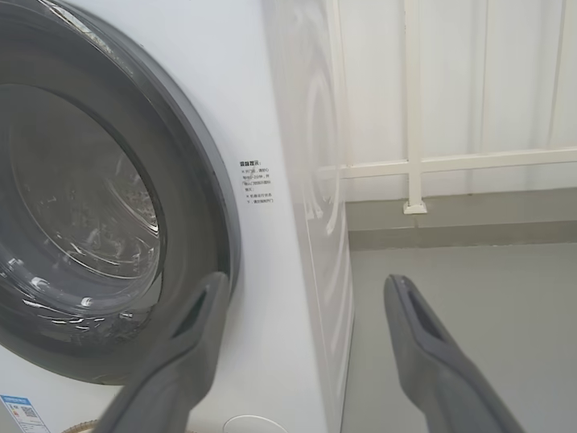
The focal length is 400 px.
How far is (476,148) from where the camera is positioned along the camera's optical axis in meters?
1.26

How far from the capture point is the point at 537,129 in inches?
46.98

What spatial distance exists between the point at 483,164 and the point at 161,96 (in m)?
1.13

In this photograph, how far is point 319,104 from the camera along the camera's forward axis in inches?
22.62

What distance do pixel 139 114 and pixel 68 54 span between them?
8.0 centimetres

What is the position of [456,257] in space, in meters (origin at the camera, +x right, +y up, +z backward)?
(0.489, -0.120, -1.145)

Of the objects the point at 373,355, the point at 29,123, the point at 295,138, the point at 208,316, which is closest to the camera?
the point at 208,316

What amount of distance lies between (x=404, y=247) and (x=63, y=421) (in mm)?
994

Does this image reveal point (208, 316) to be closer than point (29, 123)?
Yes

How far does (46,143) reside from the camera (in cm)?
49.0

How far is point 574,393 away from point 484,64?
893 millimetres

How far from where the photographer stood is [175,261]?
0.45 meters

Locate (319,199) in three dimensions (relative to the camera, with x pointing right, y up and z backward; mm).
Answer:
(41, 24, -543)

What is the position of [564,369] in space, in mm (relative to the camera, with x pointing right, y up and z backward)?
(515, -284, -702)

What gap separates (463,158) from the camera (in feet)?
4.06

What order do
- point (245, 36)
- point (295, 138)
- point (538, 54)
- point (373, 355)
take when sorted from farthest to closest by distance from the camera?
point (538, 54) → point (373, 355) → point (295, 138) → point (245, 36)

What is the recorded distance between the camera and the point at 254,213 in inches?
16.85

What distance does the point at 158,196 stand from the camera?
1.392ft

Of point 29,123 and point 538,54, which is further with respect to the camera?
point 538,54

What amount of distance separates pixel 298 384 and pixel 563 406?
47.7cm

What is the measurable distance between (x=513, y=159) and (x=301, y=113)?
3.293ft

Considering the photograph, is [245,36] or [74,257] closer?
[245,36]

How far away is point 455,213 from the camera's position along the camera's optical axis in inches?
49.52
